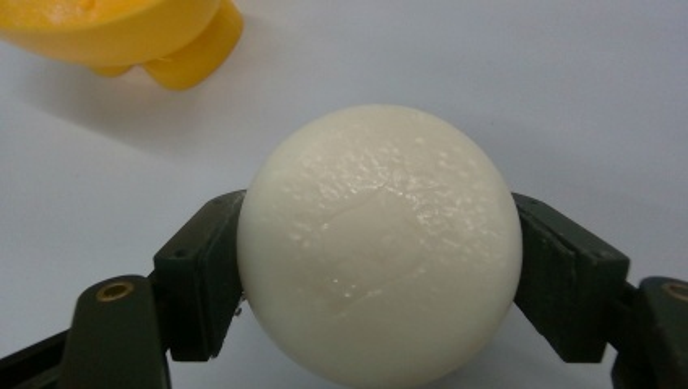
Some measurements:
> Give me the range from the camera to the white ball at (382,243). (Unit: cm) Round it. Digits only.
7
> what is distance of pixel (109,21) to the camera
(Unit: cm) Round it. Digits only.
11
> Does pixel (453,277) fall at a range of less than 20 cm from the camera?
yep
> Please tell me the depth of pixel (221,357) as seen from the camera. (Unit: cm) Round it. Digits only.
13
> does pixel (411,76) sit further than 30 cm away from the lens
nope
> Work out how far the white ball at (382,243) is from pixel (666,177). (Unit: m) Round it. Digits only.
0.11
